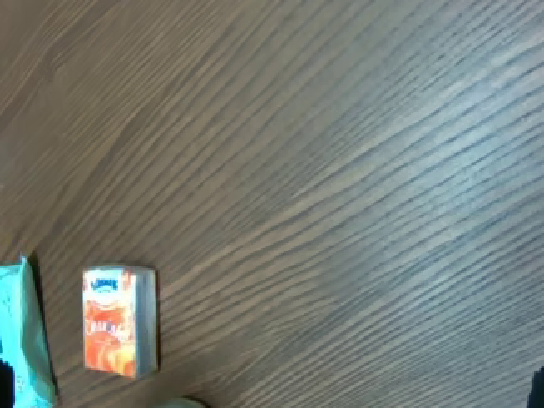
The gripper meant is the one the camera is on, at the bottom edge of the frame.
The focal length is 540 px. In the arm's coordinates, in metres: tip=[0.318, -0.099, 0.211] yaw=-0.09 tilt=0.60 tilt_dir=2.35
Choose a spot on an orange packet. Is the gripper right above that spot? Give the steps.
Orange packet: pixel (117, 285)
Going straight down, the gripper lands at: (465, 237)
Offset right in the image: about -0.230 m
Offset up in the image: about -0.048 m
Image right, in the arm's axes = (cos(yaw), sin(yaw)) = (cos(-0.09), sin(-0.09)) = (0.996, -0.090)
Image up, in the arm's axes = (-sin(yaw), cos(yaw)) = (0.090, 0.996)
Move = offset right * image right + offset up * image up = -0.230 * (0.996, -0.090) + (-0.048) * (0.090, 0.996) = (-0.233, -0.027) m
Goal = tip + move = (0.318, -0.099) + (-0.233, -0.027) = (0.085, -0.126) m
Length of the move = sqrt((-0.233)^2 + (-0.027)^2) = 0.235 m
Lined up (within 0.02 m)? 0.235 >= 0.02, so no
